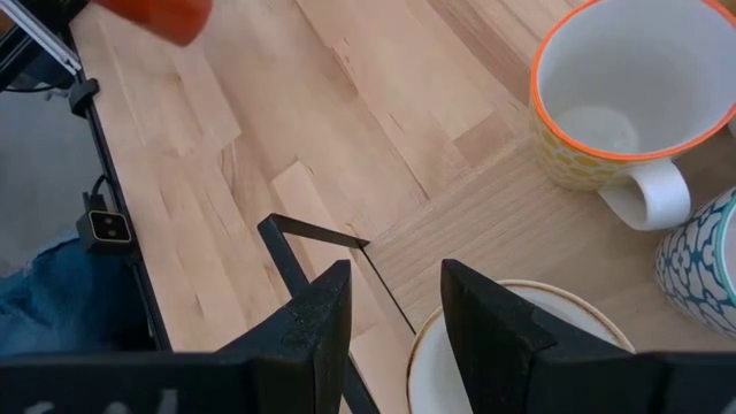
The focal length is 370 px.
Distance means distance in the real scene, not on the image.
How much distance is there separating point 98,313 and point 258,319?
0.348 m

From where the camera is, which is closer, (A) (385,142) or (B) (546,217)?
(B) (546,217)

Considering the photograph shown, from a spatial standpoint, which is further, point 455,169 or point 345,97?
point 345,97

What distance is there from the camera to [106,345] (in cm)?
56.7

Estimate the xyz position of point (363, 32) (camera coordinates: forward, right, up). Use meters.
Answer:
(0.405, -0.003, 0.194)

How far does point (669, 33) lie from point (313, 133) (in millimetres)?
303

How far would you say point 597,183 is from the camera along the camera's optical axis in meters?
0.212

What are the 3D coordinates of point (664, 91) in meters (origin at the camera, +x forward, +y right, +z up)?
(0.208, 0.168, 0.068)

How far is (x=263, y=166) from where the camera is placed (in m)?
0.419

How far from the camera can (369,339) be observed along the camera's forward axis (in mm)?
339

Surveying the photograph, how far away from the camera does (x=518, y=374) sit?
0.210 feet

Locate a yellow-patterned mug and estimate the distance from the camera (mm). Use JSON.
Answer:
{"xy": [621, 92], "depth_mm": 238}

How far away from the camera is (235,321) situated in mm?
394

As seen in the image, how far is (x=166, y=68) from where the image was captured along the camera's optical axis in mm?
512

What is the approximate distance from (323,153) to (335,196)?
50mm

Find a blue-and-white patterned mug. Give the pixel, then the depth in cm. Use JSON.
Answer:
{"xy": [702, 265], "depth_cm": 15.6}

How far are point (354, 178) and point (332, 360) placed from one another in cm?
30.7

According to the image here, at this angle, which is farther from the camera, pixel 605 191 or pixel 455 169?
pixel 455 169

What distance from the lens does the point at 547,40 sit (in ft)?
0.601
